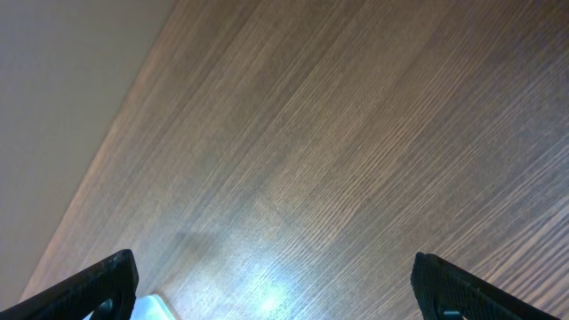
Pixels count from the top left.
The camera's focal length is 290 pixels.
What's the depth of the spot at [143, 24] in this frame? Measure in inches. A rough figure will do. Roughly 17 inches.
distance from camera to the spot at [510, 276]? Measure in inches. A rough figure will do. Roughly 10 inches.
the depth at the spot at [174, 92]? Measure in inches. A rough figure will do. Roughly 16 inches.
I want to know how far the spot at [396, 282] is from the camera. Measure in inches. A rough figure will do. Roughly 11 inches.
